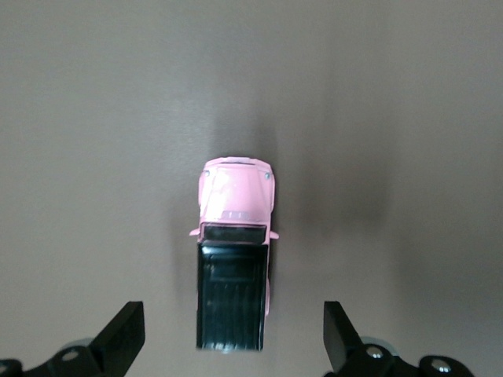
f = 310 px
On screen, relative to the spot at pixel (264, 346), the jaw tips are higher.
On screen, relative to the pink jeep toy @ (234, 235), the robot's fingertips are lower.
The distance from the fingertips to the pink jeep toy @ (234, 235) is 1.6 inches.
